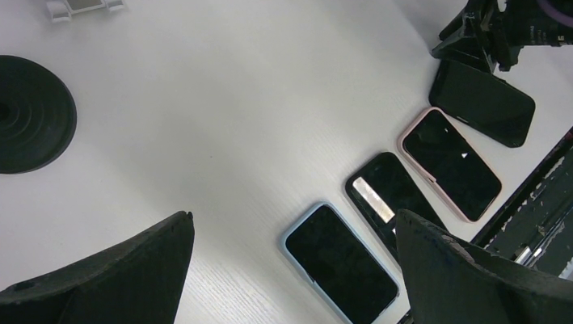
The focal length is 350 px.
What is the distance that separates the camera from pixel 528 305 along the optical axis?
6.1 cm

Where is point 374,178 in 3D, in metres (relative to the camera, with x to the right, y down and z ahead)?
(0.104, 0.020, 0.411)

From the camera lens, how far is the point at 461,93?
1.457 ft

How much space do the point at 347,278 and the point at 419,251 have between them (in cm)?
29.7

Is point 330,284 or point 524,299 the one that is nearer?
point 524,299

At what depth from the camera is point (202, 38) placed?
389mm

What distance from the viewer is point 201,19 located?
390mm

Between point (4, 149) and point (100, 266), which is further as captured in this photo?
point (4, 149)

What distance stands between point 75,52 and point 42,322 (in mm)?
374

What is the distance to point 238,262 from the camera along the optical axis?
382 millimetres

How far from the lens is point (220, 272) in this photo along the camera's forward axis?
0.38m

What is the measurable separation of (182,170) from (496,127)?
39.9 cm

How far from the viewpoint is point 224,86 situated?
39.1 centimetres

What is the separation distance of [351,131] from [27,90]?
1.096ft

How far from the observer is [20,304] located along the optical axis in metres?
0.06

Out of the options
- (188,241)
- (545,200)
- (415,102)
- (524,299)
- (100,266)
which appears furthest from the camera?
(545,200)

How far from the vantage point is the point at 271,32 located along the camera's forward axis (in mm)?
405

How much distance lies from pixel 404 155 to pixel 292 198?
150 mm

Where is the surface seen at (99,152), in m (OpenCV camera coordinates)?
(-0.191, -0.010, 0.361)

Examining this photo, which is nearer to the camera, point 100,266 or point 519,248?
point 100,266

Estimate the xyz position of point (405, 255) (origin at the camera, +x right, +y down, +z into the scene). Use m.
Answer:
(0.045, 0.036, 0.131)

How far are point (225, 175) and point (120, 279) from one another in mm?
300

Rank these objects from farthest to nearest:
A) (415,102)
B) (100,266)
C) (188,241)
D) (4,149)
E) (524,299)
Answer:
(415,102) → (4,149) → (188,241) → (100,266) → (524,299)
